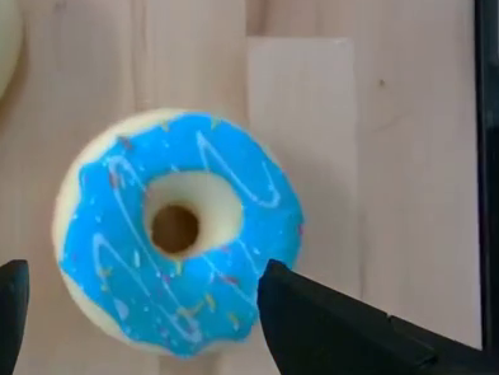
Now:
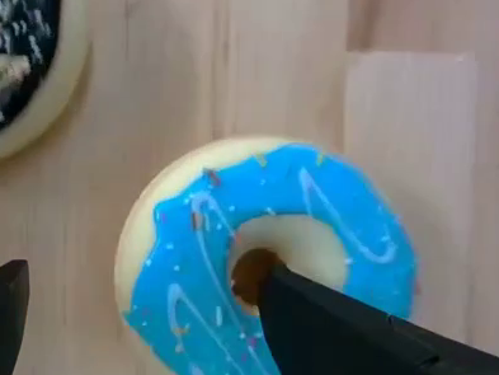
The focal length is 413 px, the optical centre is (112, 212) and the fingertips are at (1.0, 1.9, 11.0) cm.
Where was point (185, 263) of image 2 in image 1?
[106, 215]
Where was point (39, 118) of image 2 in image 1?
out of view
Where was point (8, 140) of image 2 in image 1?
out of view
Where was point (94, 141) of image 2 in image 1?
[32, 122]
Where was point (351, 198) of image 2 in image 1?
[239, 155]
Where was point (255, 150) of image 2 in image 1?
[161, 119]
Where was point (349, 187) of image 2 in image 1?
[238, 146]
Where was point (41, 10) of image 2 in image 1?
out of view
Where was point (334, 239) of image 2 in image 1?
[229, 189]
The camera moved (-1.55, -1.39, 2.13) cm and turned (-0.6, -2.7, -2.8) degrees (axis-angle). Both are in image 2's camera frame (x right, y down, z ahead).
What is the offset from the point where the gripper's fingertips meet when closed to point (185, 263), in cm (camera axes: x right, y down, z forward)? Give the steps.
Same point in image 1: (106, 215)
Lens distortion: small
Corrected for the turn = (106, 215) rotated by (0.6, 2.7, 2.8) degrees = (125, 211)
Parallax in x = 125 − 185 = -60 px
Pixels from centre = 125 − 112 = 13 px
Depth = (focal length × move right − pixels from centre × move ahead) / parallax = (413 × (-1.55) − 13 × 2.13) / (-60) = (-640.15 − 27.69) / (-60) = -667.84 / (-60) = 11.1 cm
Right of the camera = (x − centre x) × depth / focal length = (185 − 112) × 11.1 / 413 = 2.0 cm
Down from the camera = (y − centre y) × depth / focal length = (263 − 212) × 11.1 / 413 = 1.4 cm
From the fingertips = (right, down, depth) − fingertips = (2.0, 1.4, 11.1) − (1.0, 1.9, 11.0) = (1.0, -0.5, 0.1) cm
Between the fingers? yes
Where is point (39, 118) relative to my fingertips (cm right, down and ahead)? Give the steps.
Same point in image 1: out of view, so can't triangulate
Depth ≈ 11.6 cm
Right of the camera = (x − centre x) × depth / focal length = (39 − 112) × 11.6 / 413 = -2.1 cm
Down from the camera = (y − centre y) × depth / focal length = (118 − 212) × 11.6 / 413 = -2.6 cm
From the fingertips = (right, down, depth) − fingertips = (-2.1, -2.6, 11.6) − (1.0, 1.9, 11.0) = (-3.1, -4.5, 0.6) cm
Between the fingers? no
